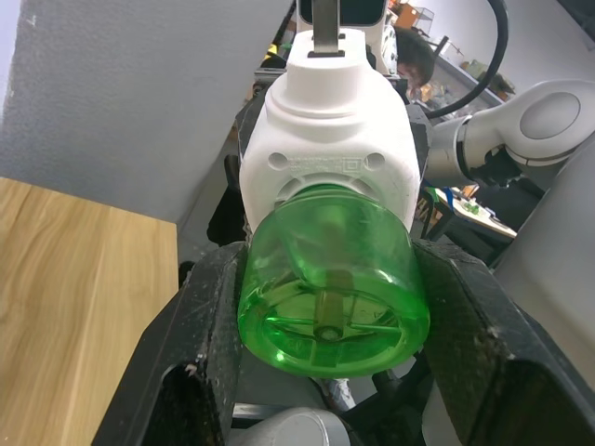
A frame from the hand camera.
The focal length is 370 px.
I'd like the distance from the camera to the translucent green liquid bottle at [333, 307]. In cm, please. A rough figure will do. 8 centimeters
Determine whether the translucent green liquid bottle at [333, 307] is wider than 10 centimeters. no
